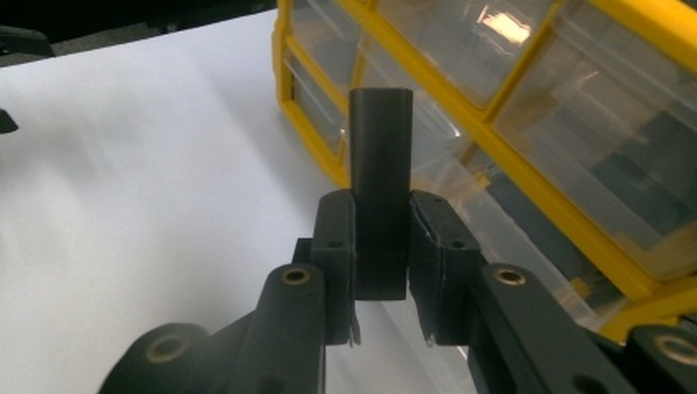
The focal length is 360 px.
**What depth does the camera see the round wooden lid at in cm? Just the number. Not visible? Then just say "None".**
None

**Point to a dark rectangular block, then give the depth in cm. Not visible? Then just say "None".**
(380, 176), 9.6 centimeters

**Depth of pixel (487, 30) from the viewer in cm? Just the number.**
19.2

